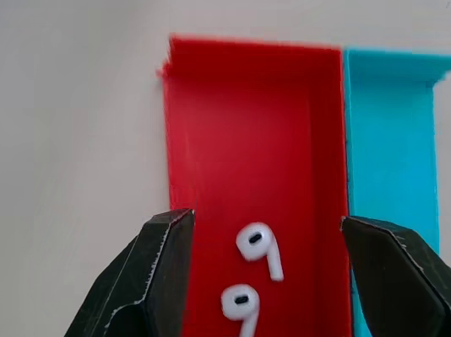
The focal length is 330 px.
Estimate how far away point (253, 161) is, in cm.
18.3
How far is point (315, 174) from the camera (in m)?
0.19
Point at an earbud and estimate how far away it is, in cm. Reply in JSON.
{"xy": [256, 242], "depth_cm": 18.0}
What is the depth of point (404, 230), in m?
0.08
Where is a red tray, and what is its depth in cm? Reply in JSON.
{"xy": [254, 109], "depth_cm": 18.3}
